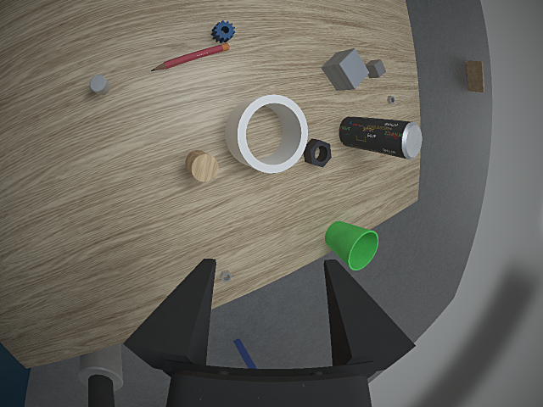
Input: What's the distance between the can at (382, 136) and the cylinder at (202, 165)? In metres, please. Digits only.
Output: 0.240
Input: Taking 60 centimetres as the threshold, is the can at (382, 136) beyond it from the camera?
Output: nope
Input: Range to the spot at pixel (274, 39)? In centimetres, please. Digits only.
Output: 29.5
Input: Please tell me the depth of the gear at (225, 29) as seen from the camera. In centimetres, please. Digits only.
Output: 25.4
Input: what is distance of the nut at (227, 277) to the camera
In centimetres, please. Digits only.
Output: 37.4
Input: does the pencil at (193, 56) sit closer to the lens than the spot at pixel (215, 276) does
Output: yep
